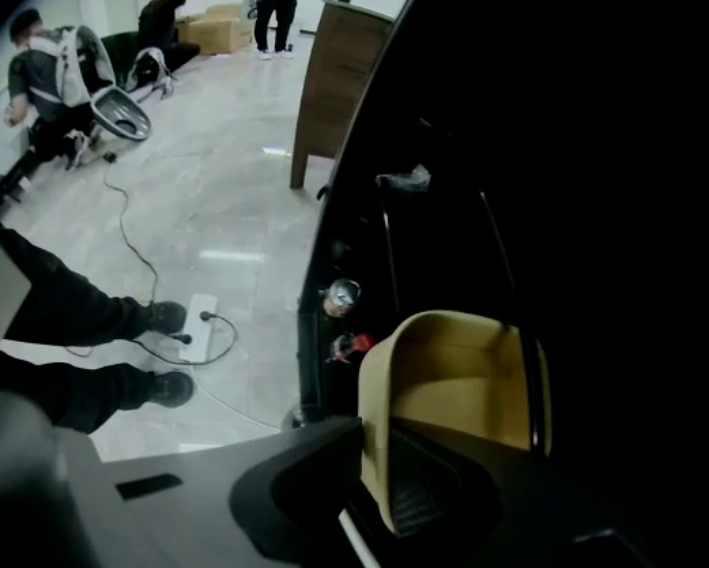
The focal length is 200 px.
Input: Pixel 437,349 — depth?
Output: 125 millimetres
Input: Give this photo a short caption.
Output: Gripper beside a tan container, people in background
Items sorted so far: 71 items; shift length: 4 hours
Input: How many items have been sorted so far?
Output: So far, 71 items have been sorted.
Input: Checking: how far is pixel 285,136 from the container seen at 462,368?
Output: 1382 millimetres
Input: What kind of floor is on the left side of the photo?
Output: It is a pale, shiny floor that looks like polished tile.
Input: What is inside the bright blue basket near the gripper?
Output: The basket-like container near the gripper is tan or yellowish, not bright blue.
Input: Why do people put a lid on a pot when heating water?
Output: A lid keeps heat and steam in, so the water boils sooner.
